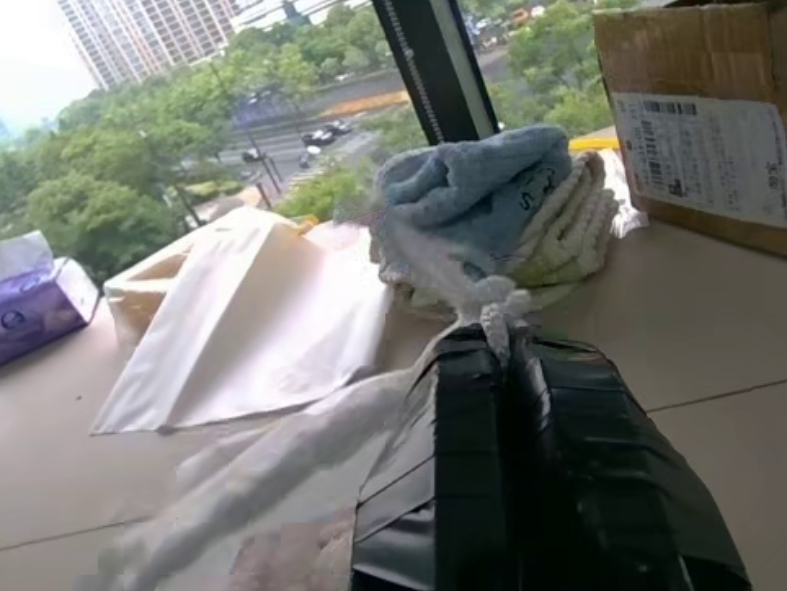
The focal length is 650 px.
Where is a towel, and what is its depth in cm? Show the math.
Position in the image: (562, 245)
Edge pixels: (542, 207), (605, 254)
Span in pixels = sqrt((605 - 542)**2 + (254 - 207)**2) = 79 px
True span ~ 5.0 cm
Distance from the camera = focal length * true span / span in pixels = 650 * 5.0 / 79 = 41.1 cm
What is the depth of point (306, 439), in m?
0.32
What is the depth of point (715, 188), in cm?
36.3
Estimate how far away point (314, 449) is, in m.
0.31
